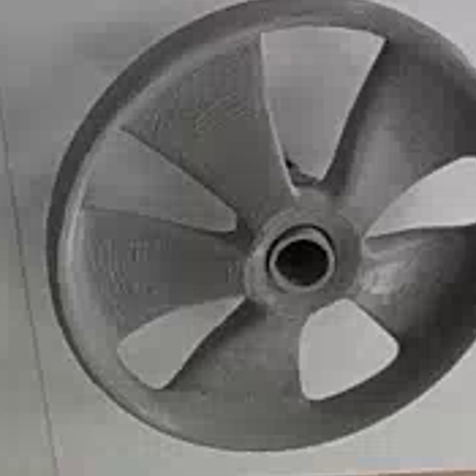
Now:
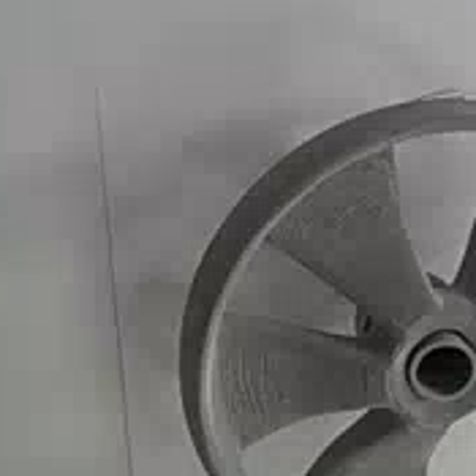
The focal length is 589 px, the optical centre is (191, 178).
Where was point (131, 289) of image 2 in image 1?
[28, 189]
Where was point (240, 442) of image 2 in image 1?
[118, 333]
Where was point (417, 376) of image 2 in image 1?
[276, 268]
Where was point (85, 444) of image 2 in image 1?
out of view
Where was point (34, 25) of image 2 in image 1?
out of view
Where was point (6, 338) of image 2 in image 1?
out of view
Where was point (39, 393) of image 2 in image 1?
out of view
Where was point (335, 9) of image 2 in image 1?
out of view
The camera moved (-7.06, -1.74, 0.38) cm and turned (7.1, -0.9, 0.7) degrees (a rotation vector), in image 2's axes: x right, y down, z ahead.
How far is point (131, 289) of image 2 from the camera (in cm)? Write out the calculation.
In image 1: (28, 189)
Lens distortion: small
Corrected for the turn = (28, 189) rotated by (-7.1, 0.9, -0.7) degrees = (37, 264)
Disparity in x = 37 - 131 = -94 px
Pixels from centre = 37 - 191 = -154 px
Depth = (focal length * move right - pixels from centre * move ahead) / disparity = (589 * (-7.06) - (-154) * 0.38) / (-94) = (-4158.34 - (-58.52)) / (-94) = -4099.82 / (-94) = 43.6 cm
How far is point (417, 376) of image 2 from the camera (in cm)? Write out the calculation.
In image 1: (276, 268)
Lens distortion: small
Corrected for the turn = (276, 268) rotated by (-7.1, 0.9, -0.7) degrees = (290, 344)
Disparity in x = 290 - 417 = -127 px
Pixels from centre = 290 - 191 = 99 px
Depth = (focal length * move right - pixels from centre * move ahead) / disparity = (589 * (-7.06) - 99 * 0.38) / (-127) = (-4158.34 - 37.62) / (-127) = -4195.96 / (-127) = 33.0 cm
